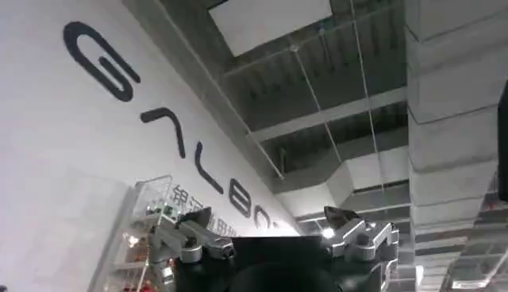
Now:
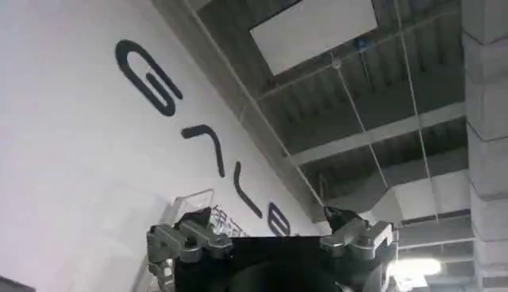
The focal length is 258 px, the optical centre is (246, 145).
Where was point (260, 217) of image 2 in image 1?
[221, 192]
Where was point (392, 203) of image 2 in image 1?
[345, 175]
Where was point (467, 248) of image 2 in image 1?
[405, 212]
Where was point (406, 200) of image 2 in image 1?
[357, 172]
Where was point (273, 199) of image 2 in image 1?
[234, 175]
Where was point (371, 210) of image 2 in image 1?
[327, 182]
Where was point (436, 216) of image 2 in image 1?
[381, 185]
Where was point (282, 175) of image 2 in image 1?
[241, 149]
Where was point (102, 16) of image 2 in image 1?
out of view
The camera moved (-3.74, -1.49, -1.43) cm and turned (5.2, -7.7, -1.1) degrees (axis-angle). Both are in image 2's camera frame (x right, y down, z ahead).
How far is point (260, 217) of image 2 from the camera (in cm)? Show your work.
In image 1: (221, 192)
Lens distortion: small
Without the rotation = (221, 192) rotated by (-5.2, 7.7, 1.1) degrees = (254, 216)
Shift in x = 254 - 260 = -6 px, too small to triangulate
Depth by eye ≈ 126.5 cm
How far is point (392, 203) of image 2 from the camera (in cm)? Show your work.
In image 1: (345, 175)
Lens distortion: small
Without the rotation = (345, 175) rotated by (-5.2, 7.7, 1.1) degrees = (388, 204)
Shift in x = 388 - 392 = -4 px, too small to triangulate
Depth by eye ≈ 195.1 cm
